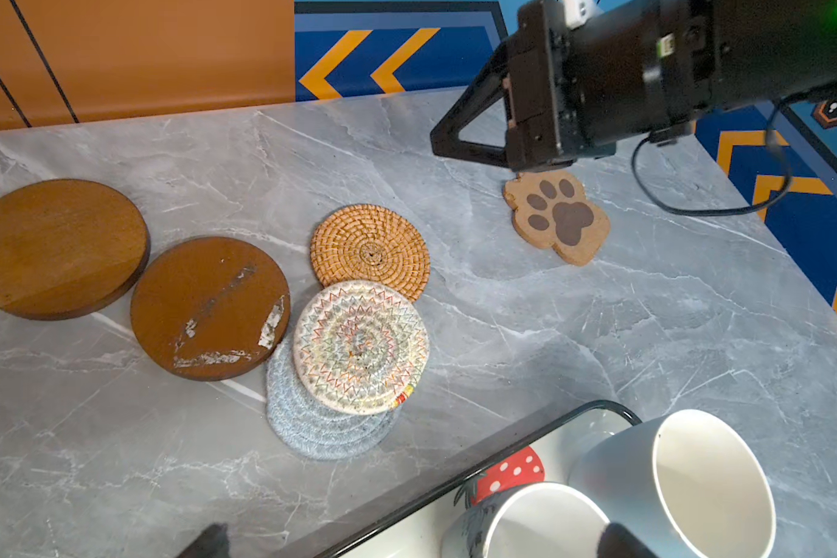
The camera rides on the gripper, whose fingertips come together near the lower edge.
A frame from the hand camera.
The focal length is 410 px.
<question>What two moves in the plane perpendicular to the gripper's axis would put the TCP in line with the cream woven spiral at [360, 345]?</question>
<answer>left by 4.0 cm, then down by 7.6 cm</answer>
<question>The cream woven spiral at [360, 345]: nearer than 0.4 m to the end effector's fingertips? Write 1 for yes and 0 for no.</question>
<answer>1</answer>
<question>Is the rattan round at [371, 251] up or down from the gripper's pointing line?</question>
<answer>down</answer>
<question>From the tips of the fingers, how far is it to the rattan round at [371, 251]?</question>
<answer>approximately 29.6 cm</answer>
